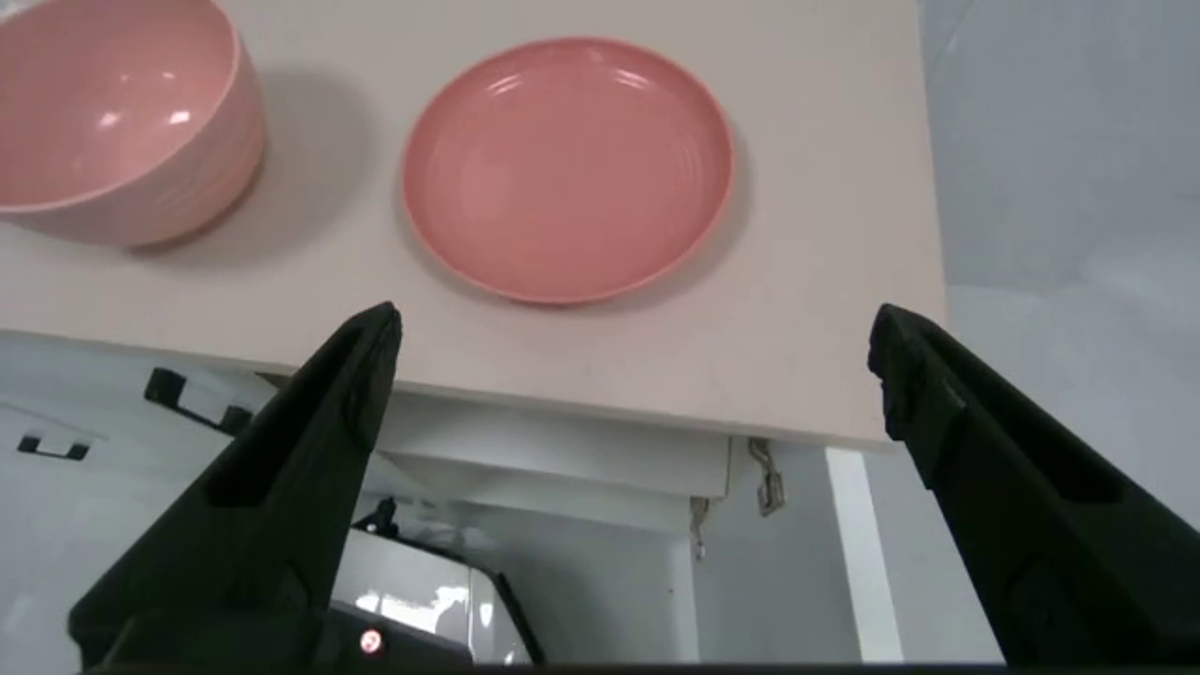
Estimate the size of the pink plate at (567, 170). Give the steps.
Actual size ≈ 17.4 cm
Endpoints: (402, 170), (732, 170)
Size in pixels = 732 − 402 = 330 px
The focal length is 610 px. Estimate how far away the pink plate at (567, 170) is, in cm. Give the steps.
Distance = focal length × actual size / size in pixels = 610 × 17.4 / 330 = 32.2 cm
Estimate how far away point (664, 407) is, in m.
0.273
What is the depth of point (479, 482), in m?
0.884
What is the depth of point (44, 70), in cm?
31.7
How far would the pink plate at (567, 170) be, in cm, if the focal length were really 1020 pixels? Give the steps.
Distance = focal length × actual size / size in pixels = 1020 × 17.4 / 330 = 53.8 cm
